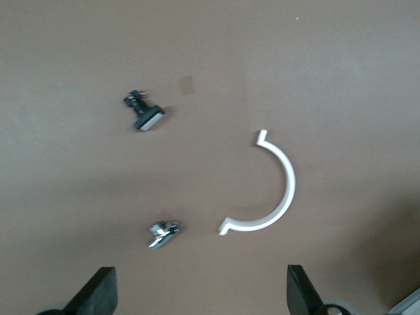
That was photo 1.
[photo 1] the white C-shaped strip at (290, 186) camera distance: 50.0 cm
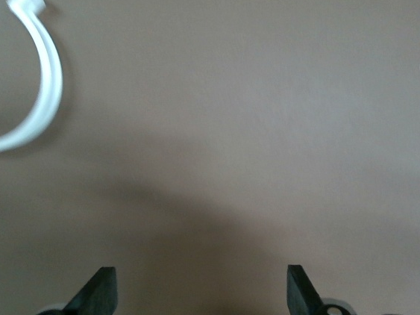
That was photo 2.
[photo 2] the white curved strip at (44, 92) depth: 29.2 cm
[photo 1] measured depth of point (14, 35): 49.0 cm
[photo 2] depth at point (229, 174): 33.0 cm
